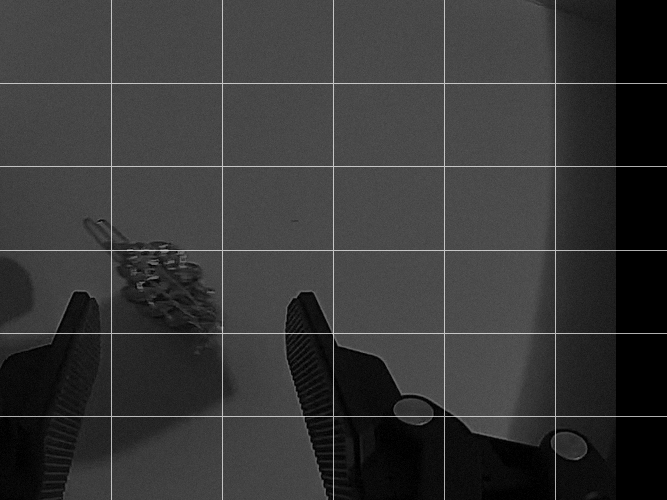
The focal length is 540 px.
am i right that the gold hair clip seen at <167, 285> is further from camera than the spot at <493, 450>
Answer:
Yes
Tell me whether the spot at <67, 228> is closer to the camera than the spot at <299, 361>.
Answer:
No
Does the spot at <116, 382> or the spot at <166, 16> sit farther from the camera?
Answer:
The spot at <166, 16>
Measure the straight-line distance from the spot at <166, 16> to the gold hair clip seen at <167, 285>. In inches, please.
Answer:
4.2 inches
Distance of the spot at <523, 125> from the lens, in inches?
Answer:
7.2 inches
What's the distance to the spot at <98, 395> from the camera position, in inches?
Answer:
6.4 inches
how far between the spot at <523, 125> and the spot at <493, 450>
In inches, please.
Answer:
5.3 inches
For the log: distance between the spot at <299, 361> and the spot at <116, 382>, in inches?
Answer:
3.0 inches
